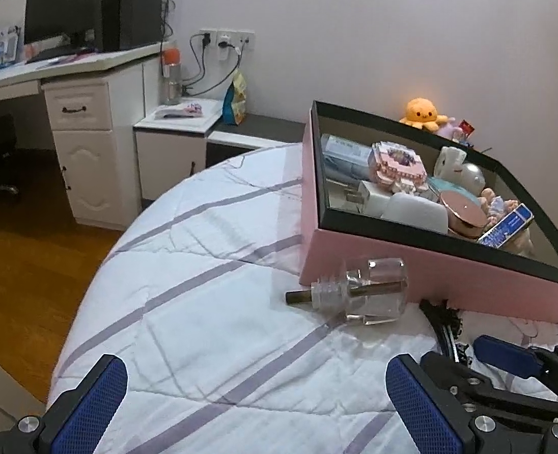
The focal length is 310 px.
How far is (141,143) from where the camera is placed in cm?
110.8

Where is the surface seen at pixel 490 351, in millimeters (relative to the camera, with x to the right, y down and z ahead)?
(145, 77, 163)

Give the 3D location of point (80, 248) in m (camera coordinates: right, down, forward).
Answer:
(-0.811, 0.067, 1.101)

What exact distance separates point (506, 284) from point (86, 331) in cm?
27.9

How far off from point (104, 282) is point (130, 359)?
62 millimetres

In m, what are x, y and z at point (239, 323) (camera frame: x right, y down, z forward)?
(-0.021, 0.052, 0.162)

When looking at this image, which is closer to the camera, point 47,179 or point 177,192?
point 177,192

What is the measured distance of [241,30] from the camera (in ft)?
3.79

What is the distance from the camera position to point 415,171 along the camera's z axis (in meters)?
0.24

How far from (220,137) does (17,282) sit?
0.98 metres

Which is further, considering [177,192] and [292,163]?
[292,163]

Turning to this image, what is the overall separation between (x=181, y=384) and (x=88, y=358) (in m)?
0.05

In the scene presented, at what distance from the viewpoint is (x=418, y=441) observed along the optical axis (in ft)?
0.24

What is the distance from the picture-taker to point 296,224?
0.798ft

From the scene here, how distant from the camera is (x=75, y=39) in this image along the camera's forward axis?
1059mm

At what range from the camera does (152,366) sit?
13.2 centimetres

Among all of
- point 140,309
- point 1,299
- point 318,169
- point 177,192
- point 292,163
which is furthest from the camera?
point 1,299

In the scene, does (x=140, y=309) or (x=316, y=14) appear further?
(x=316, y=14)

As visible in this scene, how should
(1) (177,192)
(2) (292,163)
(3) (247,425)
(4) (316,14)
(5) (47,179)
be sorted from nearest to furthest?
(3) (247,425)
(1) (177,192)
(2) (292,163)
(4) (316,14)
(5) (47,179)

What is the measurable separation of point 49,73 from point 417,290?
3.963 ft

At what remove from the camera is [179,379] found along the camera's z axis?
0.426ft

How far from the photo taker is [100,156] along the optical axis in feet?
3.25

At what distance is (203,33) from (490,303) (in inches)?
55.39
